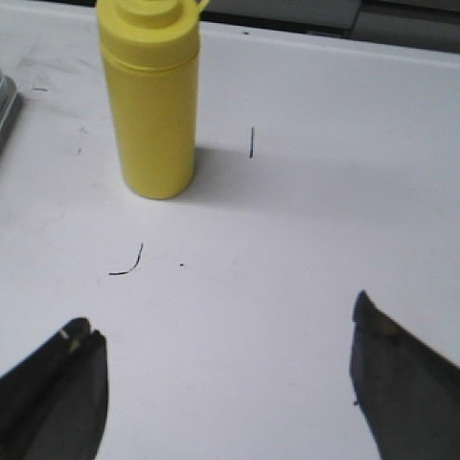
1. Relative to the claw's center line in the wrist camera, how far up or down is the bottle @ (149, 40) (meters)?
up by 0.071 m
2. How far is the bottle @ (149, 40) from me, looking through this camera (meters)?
around 0.266 m
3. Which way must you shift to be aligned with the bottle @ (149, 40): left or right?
left
